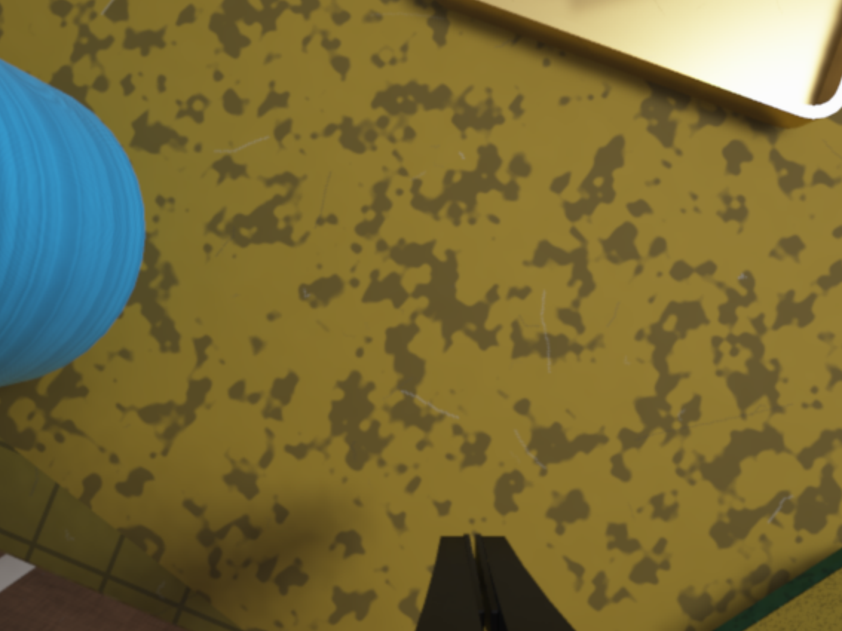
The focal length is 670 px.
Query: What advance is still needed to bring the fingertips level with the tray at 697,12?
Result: 0.050 m
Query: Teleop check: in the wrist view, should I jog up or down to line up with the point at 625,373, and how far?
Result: 0.029 m up
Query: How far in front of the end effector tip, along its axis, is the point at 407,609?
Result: 0.053 m
